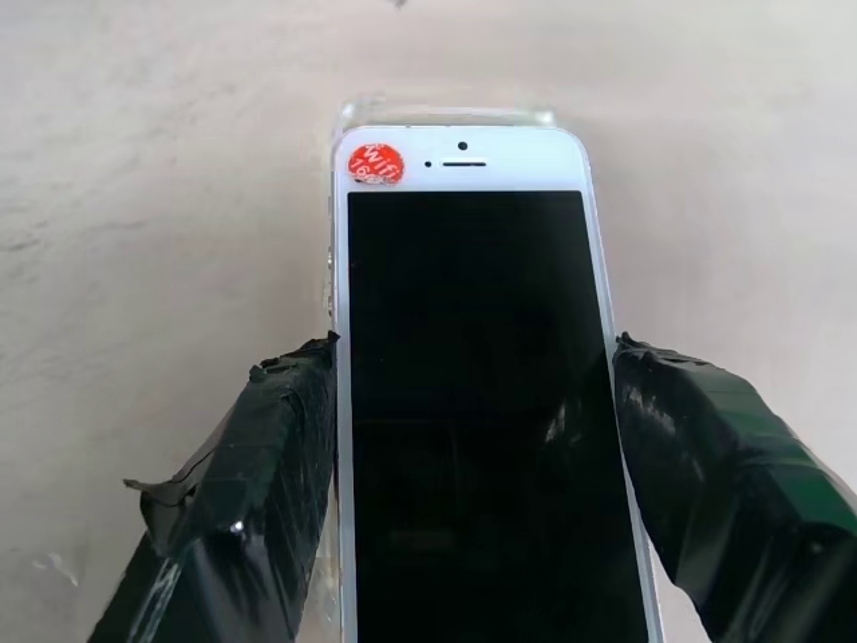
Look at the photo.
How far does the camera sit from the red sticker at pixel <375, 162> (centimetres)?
11.3 cm
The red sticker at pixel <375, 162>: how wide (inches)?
0.5 in
